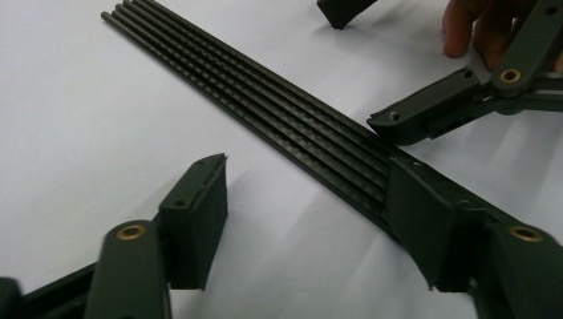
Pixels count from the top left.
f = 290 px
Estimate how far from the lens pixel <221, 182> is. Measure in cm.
The depth is 8.8 cm.
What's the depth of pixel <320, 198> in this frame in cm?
Somewhere near 11.5 cm.
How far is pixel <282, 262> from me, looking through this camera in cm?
Somewhere near 10.1 cm.
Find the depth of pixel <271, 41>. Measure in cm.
Depth: 16.0 cm.
